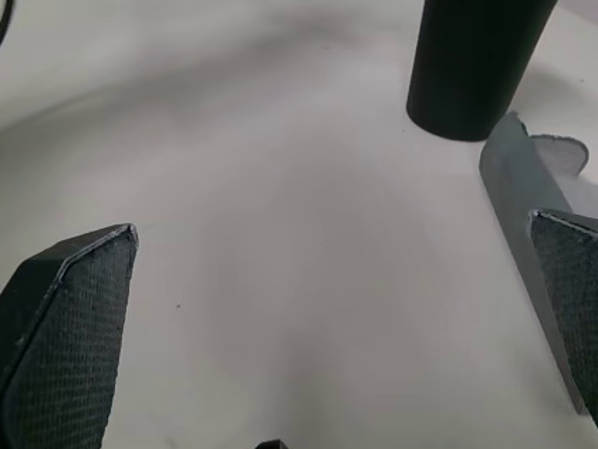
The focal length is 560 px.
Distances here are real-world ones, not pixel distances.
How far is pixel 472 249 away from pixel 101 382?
21.2cm

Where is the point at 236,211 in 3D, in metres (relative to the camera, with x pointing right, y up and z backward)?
(-0.029, 0.006, -0.267)

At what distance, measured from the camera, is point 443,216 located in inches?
11.03

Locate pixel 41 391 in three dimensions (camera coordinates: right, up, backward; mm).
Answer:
(-29, -19, -63)

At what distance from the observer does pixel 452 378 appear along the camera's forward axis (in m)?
0.20

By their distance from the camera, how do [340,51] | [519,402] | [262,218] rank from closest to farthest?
1. [519,402]
2. [262,218]
3. [340,51]

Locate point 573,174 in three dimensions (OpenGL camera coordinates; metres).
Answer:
(0.151, 0.028, -0.314)

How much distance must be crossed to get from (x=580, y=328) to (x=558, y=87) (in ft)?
1.23

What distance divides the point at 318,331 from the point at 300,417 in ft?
0.12

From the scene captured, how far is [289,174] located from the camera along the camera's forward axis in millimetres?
295

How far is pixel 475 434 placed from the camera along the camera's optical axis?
189 millimetres

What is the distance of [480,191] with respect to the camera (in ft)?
0.98

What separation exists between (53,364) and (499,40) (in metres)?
0.29

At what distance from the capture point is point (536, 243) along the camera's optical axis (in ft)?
0.34

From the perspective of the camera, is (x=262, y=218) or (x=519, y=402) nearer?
(x=519, y=402)

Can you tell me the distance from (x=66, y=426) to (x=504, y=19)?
292 mm

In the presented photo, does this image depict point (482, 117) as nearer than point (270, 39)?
Yes

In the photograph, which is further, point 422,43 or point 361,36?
point 361,36

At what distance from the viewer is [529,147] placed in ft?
0.86

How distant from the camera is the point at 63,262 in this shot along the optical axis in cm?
7.2

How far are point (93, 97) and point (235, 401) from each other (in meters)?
0.23

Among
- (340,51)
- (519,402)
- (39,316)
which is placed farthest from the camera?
(340,51)

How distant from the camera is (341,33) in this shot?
45.6 centimetres
